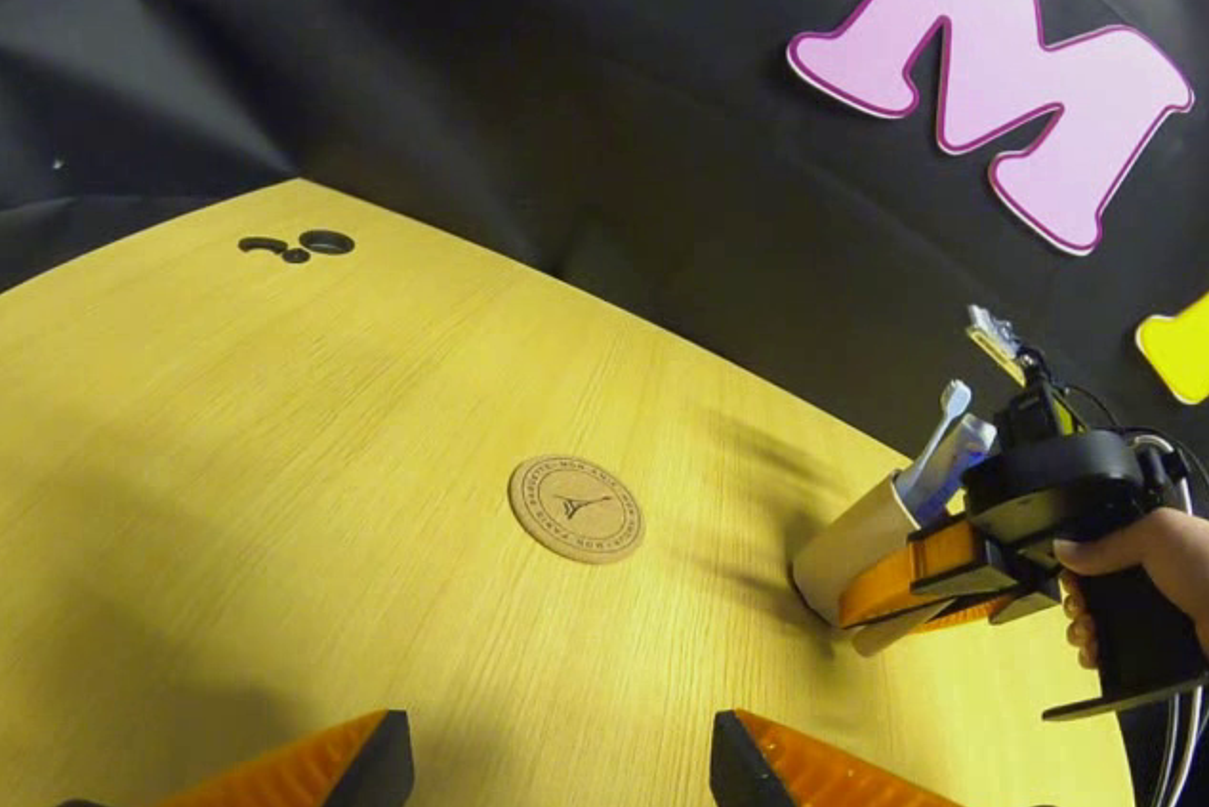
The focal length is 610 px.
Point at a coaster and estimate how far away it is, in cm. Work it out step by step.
Pixel: (576, 510)
Opposite edges: (512, 477), (640, 541)
Apparent size = sqrt((640 - 512)**2 + (541 - 477)**2) = 143 px
Physical size ~ 8.9 cm
Distance = focal length * physical size / apparent size = 610 * 8.9 / 143 = 38.0 cm
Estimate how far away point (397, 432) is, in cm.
35.2
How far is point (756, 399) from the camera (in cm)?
58.8
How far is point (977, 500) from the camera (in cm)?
23.1
